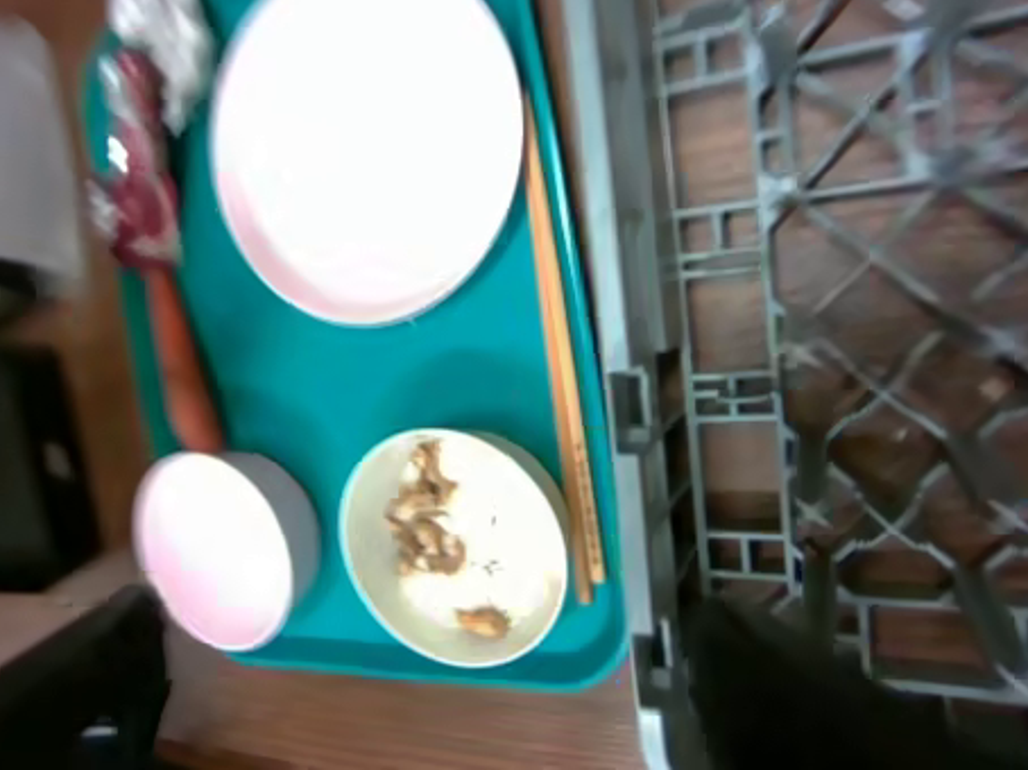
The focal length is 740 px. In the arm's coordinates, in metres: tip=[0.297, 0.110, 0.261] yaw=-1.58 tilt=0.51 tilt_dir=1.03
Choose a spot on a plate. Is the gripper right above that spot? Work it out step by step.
Plate: at (367, 139)
Where the gripper would land: (688, 348)
Error right in the image: about -0.173 m
Error up in the image: about 0.098 m
Image right, in the arm's axes = (cos(yaw), sin(yaw)) = (cos(-1.58), sin(-1.58)) = (-0.009, -1.000)
Image up, in the arm's axes = (-sin(yaw), cos(yaw)) = (1.000, -0.009)
Move = error right * image right + error up * image up = -0.173 * (-0.009, -1.000) + 0.098 * (1.000, -0.009) = (0.100, 0.172) m
New position = tip + move = (0.297, 0.110) + (0.100, 0.172) = (0.397, 0.282) m
Distance to move = sqrt(0.100^2 + 0.172^2) = 0.199 m
Lined up (within 0.02 m)? 0.199 >= 0.02, so no
